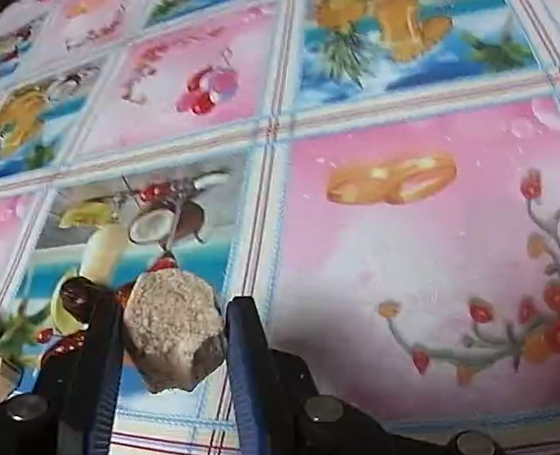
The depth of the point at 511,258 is 16.2 cm.
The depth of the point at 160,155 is 26.2 cm.
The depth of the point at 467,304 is 15.9 cm.
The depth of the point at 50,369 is 9.0 cm.
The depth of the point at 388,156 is 20.7 cm.
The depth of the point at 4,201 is 29.3 cm.
